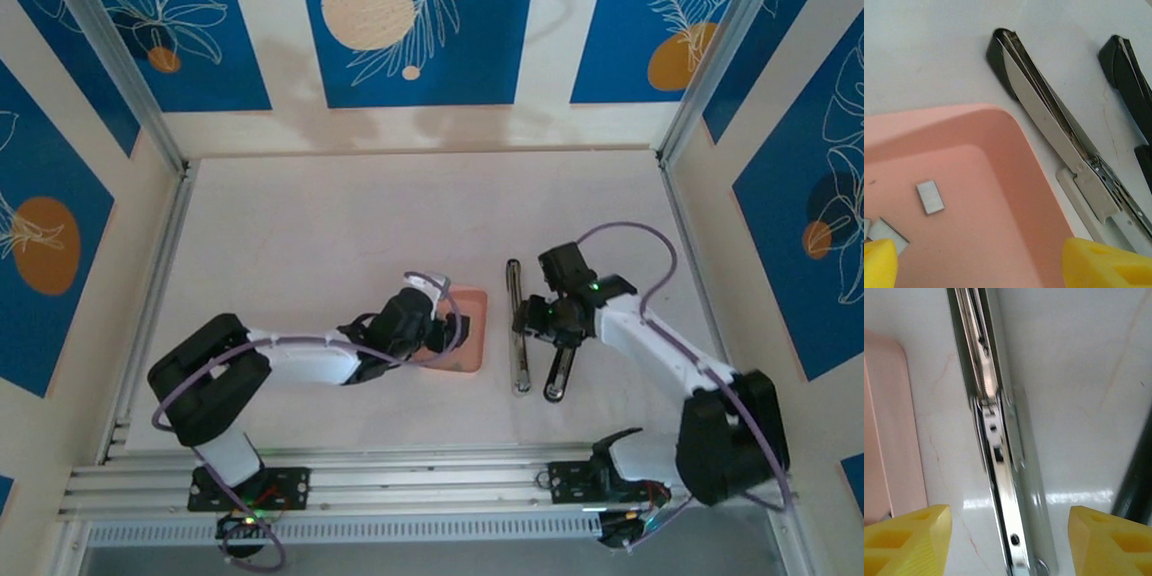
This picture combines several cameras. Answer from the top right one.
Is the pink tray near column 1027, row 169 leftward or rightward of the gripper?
To line up with the pink tray near column 1027, row 169, the gripper must shift right.
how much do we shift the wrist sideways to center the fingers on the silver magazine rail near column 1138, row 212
Laterally, the silver magazine rail near column 1138, row 212 lies away from the gripper tips by 11.5 centimetres right.
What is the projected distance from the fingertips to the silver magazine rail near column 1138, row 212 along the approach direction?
Projected onto the approach axis, the distance from the fingertips to the silver magazine rail near column 1138, row 212 comes to 7.7 centimetres.
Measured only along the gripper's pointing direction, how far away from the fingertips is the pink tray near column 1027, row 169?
The approach-axis offset between the TCP and the pink tray near column 1027, row 169 is 7.3 centimetres.
